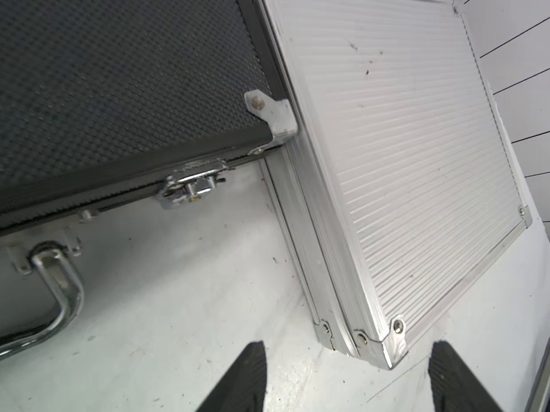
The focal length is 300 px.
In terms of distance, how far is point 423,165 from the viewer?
17.7 centimetres

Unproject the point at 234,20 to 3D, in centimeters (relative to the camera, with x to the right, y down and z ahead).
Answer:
(-1.6, -7.6, 13.0)

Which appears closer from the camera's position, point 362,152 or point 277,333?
point 362,152

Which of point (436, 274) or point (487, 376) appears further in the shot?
point (487, 376)

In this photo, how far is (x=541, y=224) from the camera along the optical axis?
0.38 m

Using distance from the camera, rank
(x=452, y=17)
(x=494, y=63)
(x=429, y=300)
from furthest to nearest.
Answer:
(x=494, y=63) > (x=452, y=17) > (x=429, y=300)

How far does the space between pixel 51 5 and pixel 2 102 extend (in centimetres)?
3.3

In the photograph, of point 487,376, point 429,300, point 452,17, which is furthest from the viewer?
point 487,376

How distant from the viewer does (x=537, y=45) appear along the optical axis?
0.35 meters

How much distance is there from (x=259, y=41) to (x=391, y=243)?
117 millimetres

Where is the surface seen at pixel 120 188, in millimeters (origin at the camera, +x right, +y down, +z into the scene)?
(-52, -6, 116)

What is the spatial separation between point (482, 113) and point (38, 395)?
312mm

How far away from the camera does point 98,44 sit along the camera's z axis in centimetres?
10.9

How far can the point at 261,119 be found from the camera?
13.1cm

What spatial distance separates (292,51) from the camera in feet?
0.47

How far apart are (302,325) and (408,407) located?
4.65 inches

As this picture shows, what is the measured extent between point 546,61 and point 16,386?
58.5 centimetres

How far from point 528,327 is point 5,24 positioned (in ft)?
1.61

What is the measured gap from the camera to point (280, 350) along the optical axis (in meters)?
0.18

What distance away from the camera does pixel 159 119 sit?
0.376ft

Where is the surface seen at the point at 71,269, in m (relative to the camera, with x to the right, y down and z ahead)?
(-0.079, 0.023, 0.140)

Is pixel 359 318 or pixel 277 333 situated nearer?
pixel 359 318

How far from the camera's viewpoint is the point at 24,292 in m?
0.14
